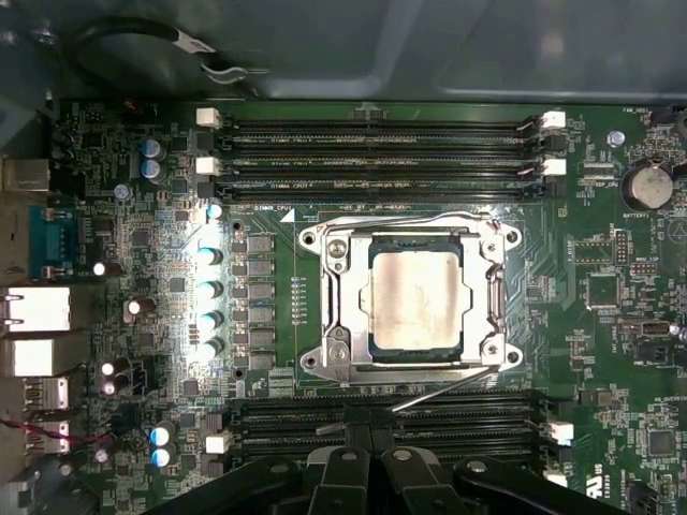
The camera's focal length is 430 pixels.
The green motherboard at (269, 269) sits 18.7 cm from the camera.
The straight-line distance between the green motherboard at (269, 269) and the cpu at (418, 304) is 6.7 cm.
Measured in 3D, the distance from pixel (227, 45) to the socket at (335, 306) is 11.3 cm.
Pixel (594, 351) has a depth from the camera of 20.3 cm.
Relative to the camera, pixel (618, 479) sits at a depth of 20.4 cm.
The segment joining pixel (347, 195) and pixel (193, 192) has a length of 6.9 cm.
The direct distance between pixel (336, 75) and pixel (594, 351) works out to 17.6 cm.
In this photo, of pixel (193, 192) and pixel (227, 45), the one closer to the camera is pixel (227, 45).
